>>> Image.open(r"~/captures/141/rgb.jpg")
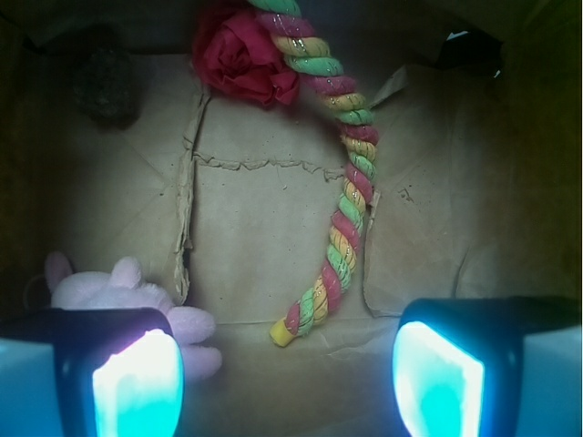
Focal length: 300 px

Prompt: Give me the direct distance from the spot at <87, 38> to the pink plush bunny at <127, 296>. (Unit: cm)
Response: 13.8 cm

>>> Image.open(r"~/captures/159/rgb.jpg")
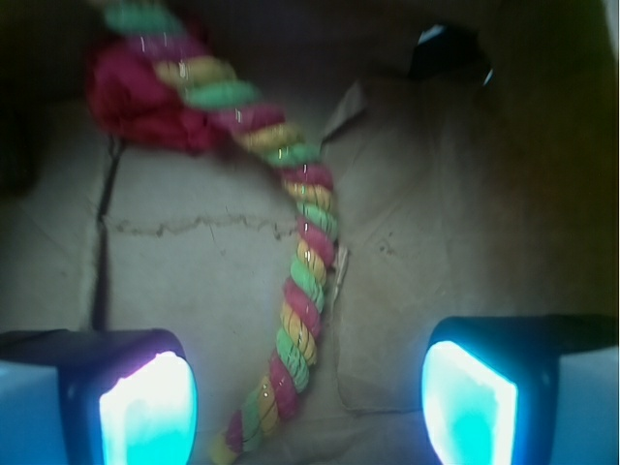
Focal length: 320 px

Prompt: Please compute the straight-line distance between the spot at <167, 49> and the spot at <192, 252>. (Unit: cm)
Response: 7.5 cm

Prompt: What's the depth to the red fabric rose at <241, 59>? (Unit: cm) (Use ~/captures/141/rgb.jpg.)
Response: 13.3 cm

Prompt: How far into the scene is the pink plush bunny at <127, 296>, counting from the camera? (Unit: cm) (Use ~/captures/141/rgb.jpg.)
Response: 12.7 cm

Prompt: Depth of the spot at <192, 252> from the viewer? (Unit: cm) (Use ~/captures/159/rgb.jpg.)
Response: 13.2 cm

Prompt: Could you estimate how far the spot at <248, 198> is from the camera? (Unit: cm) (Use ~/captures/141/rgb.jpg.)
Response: 16.2 cm

